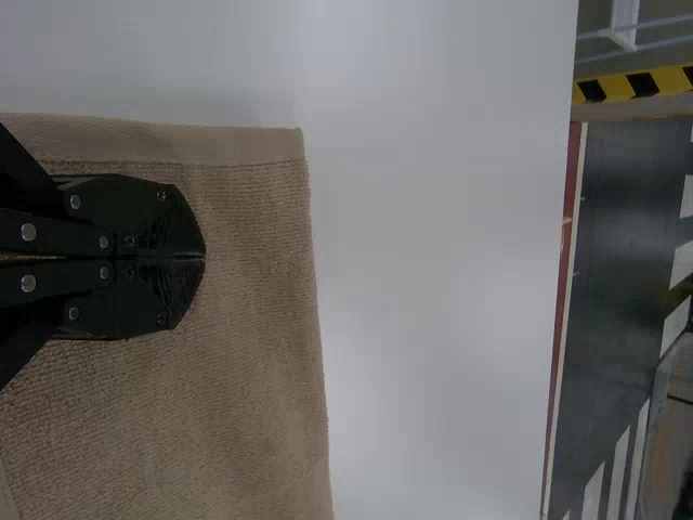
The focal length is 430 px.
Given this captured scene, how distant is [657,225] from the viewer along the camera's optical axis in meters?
4.518

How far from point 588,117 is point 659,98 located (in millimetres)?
598

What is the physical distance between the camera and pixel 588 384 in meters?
3.513

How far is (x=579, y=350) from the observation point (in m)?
3.244

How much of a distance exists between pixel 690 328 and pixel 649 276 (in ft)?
11.793

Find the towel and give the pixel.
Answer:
[249,359]

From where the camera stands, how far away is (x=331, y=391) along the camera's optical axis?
288 millimetres

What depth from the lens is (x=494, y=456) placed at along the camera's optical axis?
1.553ft

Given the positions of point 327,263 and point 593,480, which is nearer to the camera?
point 327,263

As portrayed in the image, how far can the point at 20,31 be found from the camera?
0.154 metres

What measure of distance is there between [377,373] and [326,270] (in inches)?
3.89

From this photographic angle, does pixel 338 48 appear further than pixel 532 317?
No

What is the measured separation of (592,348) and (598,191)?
1.317m

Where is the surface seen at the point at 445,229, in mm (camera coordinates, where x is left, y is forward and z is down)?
(-83, 354, -22)

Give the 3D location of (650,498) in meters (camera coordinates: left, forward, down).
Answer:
(-4.379, 6.063, 3.500)

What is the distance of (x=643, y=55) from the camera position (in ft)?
5.595

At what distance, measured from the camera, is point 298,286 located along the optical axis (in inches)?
9.89

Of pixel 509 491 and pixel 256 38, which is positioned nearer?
pixel 256 38
